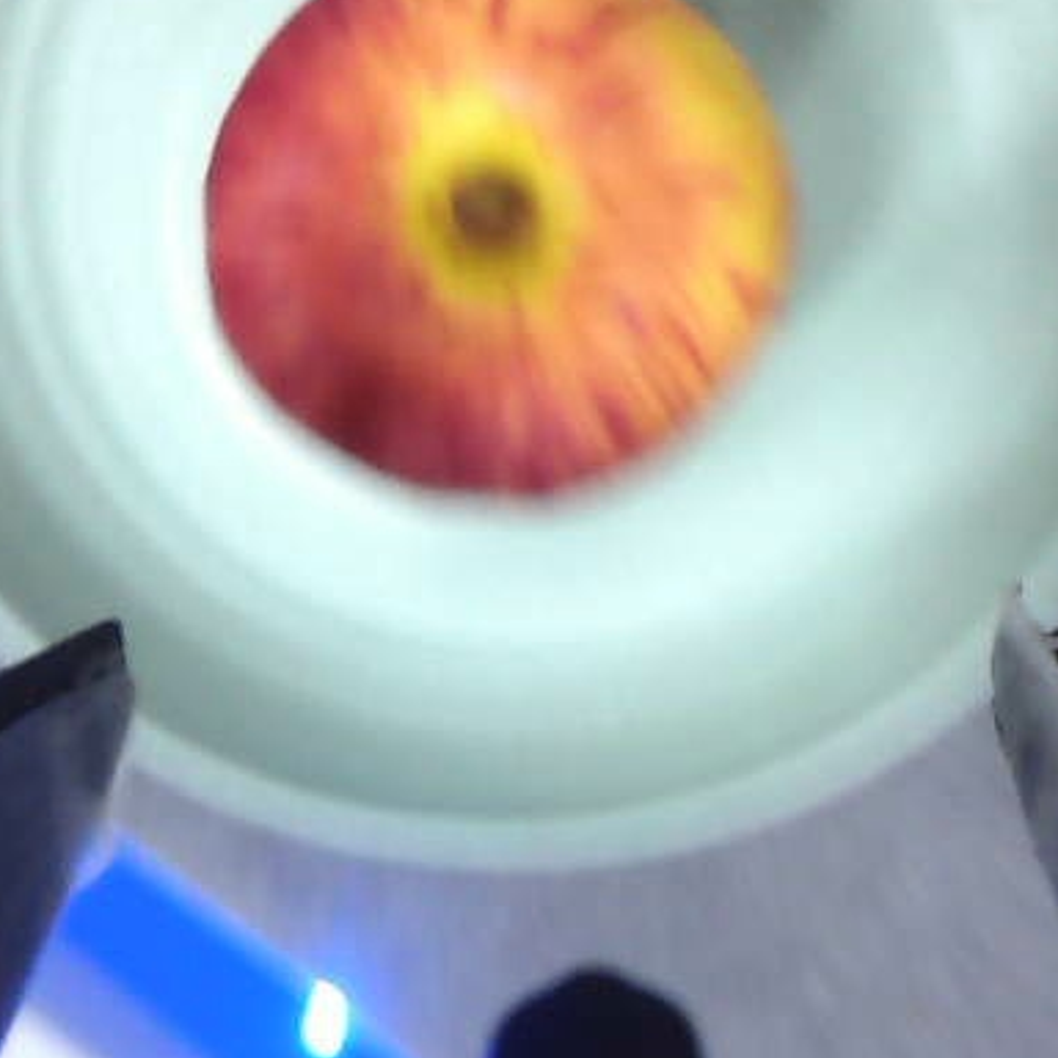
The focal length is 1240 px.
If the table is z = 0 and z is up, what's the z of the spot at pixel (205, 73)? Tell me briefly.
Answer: Its height is 0.0 centimeters.
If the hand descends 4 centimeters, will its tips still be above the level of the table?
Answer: Yes.
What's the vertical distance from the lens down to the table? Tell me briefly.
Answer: The camera is at 20.1 centimeters.
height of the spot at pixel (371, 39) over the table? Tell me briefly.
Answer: It's 6.5 centimeters up.
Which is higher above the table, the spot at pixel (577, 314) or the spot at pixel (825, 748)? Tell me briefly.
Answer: It's the spot at pixel (577, 314).
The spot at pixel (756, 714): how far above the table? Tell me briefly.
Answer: It's 1.7 centimeters up.
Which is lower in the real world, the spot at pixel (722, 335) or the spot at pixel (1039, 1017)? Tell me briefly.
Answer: It's the spot at pixel (1039, 1017).
